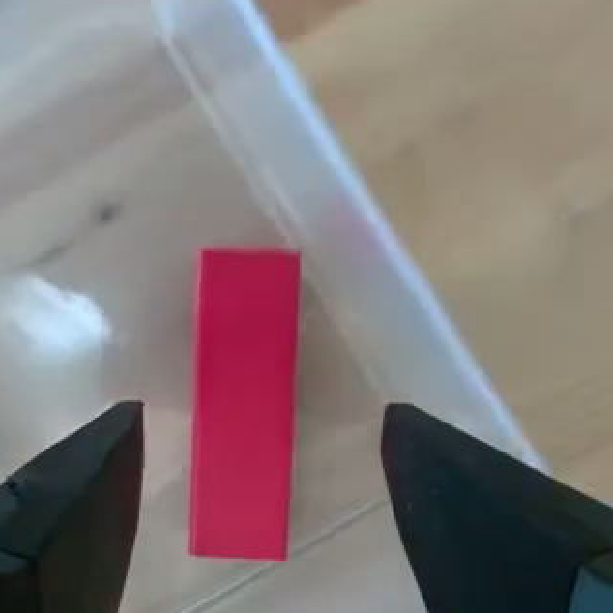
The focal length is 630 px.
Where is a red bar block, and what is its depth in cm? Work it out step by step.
Position in the image: (248, 279)
Opposite edges: (236, 558), (250, 251)
Size in pixels = √((250 - 236)² + (558 - 251)²) = 307 px
Physical size ≈ 8.9 cm
Distance from the camera = focal length · physical size / size in pixels = 630 · 8.9 / 307 = 18.3 cm
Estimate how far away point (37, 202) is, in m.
0.199
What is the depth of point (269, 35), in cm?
19.2
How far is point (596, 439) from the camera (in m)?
0.195
